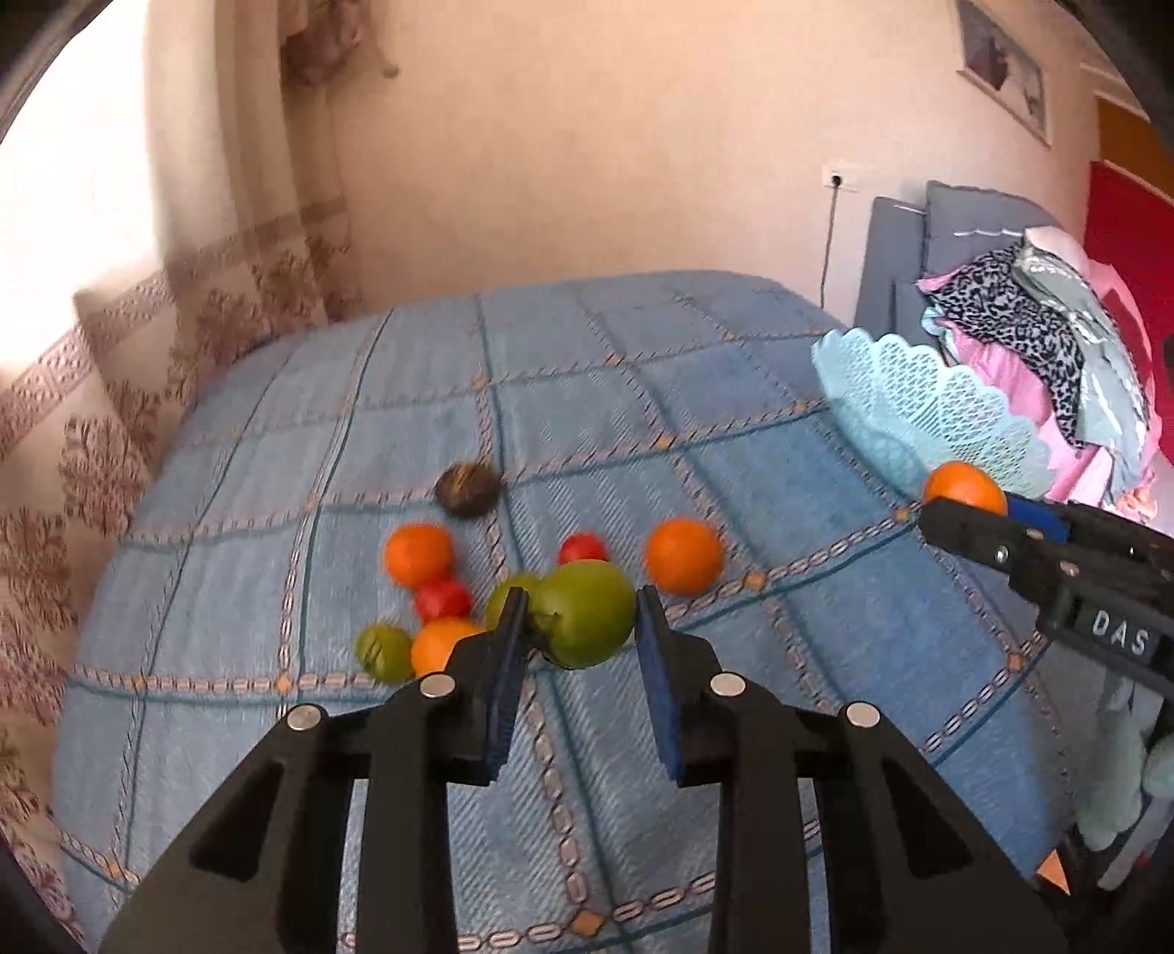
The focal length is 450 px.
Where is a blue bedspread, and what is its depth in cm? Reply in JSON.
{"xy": [324, 789], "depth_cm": 5.0}
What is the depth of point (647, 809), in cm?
14.4
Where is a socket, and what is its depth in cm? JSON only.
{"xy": [849, 175], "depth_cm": 106.4}
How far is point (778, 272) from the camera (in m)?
1.291
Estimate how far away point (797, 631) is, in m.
0.202
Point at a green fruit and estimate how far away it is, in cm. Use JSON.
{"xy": [585, 611], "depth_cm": 10.7}
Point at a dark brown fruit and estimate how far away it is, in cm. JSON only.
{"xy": [468, 489], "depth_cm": 26.3}
